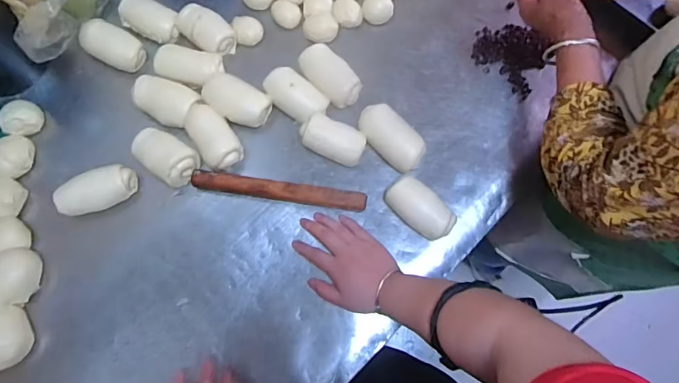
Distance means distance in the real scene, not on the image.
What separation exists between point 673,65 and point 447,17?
1.220 ft

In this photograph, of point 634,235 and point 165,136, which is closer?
point 634,235

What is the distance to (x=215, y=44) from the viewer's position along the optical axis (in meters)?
0.694

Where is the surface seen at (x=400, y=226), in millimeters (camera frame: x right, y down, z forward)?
(85, 48, 643)

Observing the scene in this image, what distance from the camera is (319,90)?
0.674 m

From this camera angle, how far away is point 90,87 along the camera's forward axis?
0.709m

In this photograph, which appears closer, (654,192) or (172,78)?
(654,192)

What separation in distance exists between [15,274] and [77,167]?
0.165 meters

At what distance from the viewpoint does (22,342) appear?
0.582m

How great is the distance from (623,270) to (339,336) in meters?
0.416

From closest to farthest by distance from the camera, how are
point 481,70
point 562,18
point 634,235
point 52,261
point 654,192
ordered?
point 654,192 → point 634,235 → point 562,18 → point 52,261 → point 481,70

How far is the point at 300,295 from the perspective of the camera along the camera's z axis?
62.1cm

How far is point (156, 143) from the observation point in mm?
628

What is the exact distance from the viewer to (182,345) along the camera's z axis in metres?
0.609

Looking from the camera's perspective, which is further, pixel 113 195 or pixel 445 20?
pixel 445 20

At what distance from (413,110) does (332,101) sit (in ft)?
0.404

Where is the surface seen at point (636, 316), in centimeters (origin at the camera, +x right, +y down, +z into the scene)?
(101.9, 42.9, 158.4)

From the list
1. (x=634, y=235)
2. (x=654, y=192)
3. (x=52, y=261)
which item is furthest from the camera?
(x=52, y=261)

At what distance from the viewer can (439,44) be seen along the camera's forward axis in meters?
0.724

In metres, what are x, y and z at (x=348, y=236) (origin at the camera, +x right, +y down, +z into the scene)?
(0.012, 0.060, 0.612)

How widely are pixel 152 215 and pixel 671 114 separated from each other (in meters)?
0.609

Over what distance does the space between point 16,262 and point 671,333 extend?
1837mm

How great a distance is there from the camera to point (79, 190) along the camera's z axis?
24.23 inches
